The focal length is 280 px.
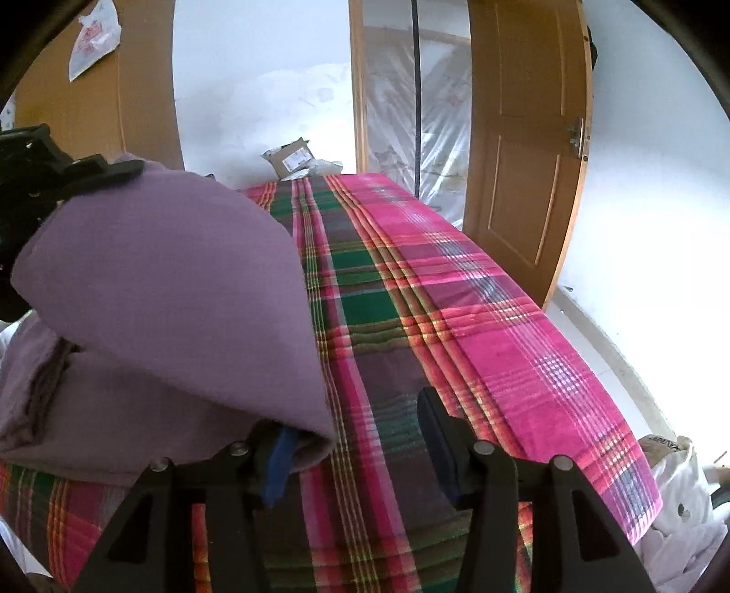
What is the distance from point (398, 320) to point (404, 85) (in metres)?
1.86

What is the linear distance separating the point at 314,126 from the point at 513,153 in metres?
1.06

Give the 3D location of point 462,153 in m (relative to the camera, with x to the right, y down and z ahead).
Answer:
(0.706, -1.189, 1.645)

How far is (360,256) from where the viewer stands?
0.882ft

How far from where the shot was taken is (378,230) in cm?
32.2

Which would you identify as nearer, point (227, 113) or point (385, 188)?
point (385, 188)

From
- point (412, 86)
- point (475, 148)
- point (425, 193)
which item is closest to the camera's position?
point (412, 86)

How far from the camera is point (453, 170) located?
1.73 meters

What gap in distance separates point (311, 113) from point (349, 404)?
58.95 inches

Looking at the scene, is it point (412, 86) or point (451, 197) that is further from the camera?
point (451, 197)

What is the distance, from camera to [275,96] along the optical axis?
1027 mm

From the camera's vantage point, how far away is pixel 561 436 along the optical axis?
0.11 meters

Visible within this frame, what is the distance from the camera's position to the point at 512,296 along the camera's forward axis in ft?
0.70

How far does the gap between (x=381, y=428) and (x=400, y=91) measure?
192.4 cm

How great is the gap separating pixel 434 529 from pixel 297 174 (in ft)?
4.42

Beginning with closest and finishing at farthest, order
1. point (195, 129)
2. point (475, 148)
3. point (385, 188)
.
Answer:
1. point (385, 188)
2. point (195, 129)
3. point (475, 148)

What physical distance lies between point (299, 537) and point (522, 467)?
3.47 inches

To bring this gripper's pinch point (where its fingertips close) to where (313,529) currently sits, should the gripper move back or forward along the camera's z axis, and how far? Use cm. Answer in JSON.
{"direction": "back", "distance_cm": 3.9}

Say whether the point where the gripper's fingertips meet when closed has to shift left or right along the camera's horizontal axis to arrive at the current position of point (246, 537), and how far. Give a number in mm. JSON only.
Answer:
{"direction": "left", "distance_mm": 26}

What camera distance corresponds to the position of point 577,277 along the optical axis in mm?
1152

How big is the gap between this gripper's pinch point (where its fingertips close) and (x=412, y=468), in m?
0.04

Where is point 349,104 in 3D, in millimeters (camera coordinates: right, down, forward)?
(-68, -1108, 1127)

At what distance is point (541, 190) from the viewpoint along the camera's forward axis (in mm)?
1028

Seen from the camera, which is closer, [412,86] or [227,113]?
[227,113]

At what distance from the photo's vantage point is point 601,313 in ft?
3.37

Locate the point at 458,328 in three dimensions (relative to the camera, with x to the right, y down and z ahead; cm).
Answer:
(6.6, 0.5, 18.5)

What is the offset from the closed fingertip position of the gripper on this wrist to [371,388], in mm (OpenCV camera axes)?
(3, 0, 19)
